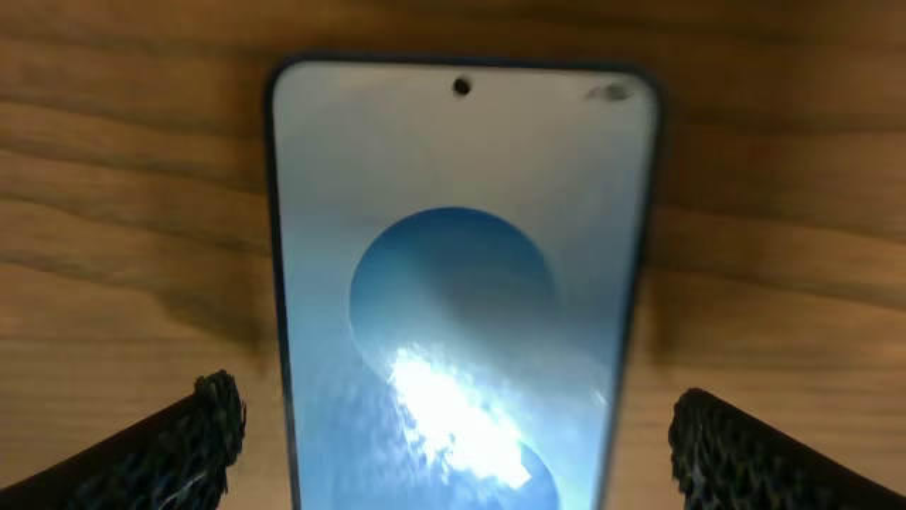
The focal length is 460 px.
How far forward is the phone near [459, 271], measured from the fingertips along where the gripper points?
1.3 cm or so.
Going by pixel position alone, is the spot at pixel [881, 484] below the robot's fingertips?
Yes.
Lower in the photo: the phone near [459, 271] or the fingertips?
The fingertips are lower in the photo.
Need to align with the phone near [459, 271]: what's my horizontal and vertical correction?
It needs 0.2 cm right and 2.8 cm up.
